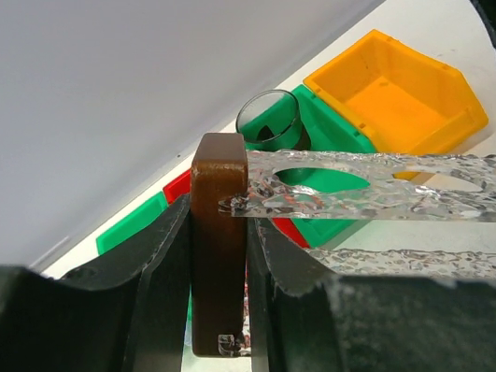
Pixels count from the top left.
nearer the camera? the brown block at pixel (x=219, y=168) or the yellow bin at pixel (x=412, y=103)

brown block

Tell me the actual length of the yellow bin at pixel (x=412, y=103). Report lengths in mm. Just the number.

181

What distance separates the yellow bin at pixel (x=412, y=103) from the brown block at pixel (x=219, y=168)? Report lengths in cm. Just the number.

44.7

